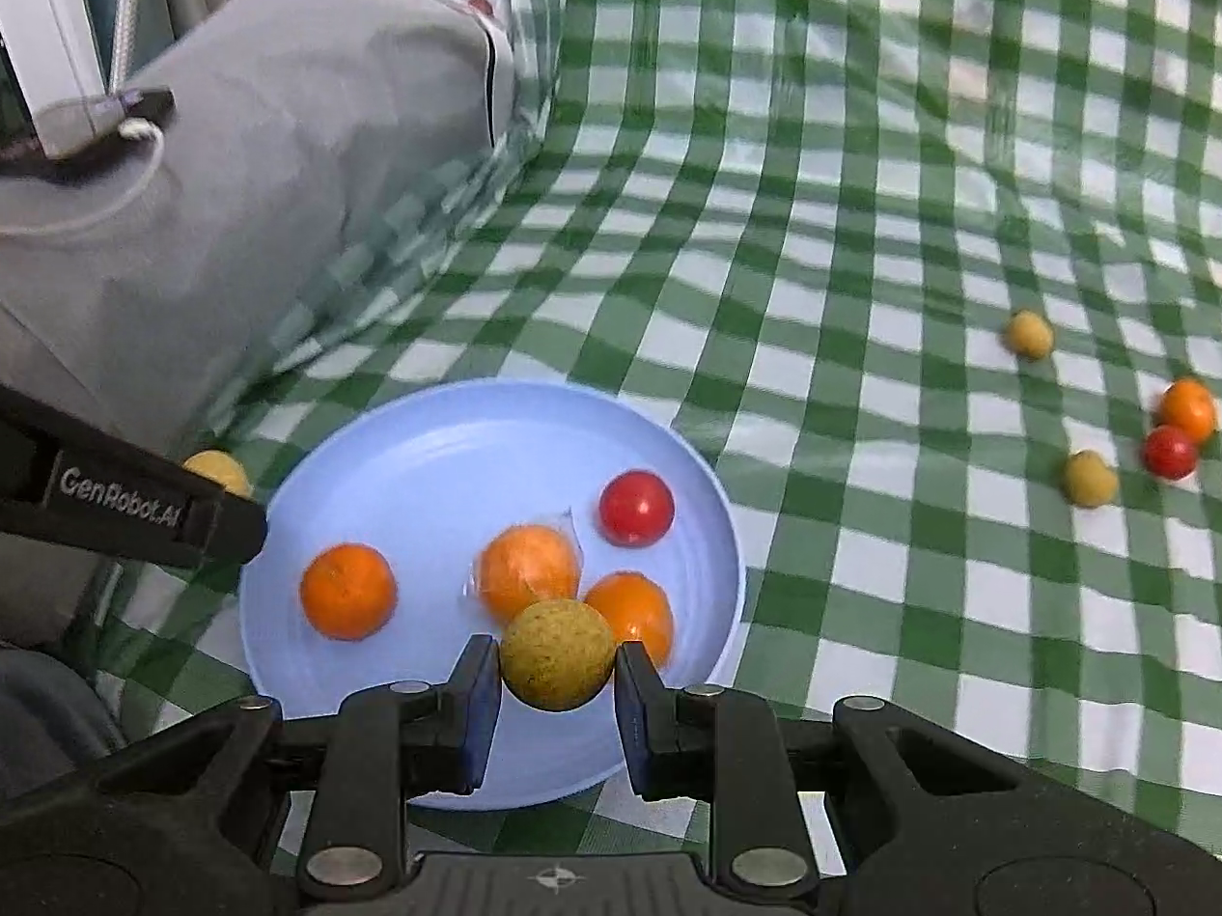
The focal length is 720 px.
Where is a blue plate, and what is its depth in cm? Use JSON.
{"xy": [422, 479], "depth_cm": 32.2}
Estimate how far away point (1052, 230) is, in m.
0.418
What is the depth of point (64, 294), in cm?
25.8
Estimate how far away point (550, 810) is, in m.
0.233
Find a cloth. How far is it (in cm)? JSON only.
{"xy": [856, 104], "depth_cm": 47.3}
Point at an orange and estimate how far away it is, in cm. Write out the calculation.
Pixel: (347, 588)
Edge pixels: (326, 549), (369, 634)
Size in the image = √((369 - 326)² + (634 - 549)²) = 95 px
Real size ≈ 3.7 cm
Depth = focal length × real size / size in the image = 720 × 3.7 / 95 = 28.0 cm
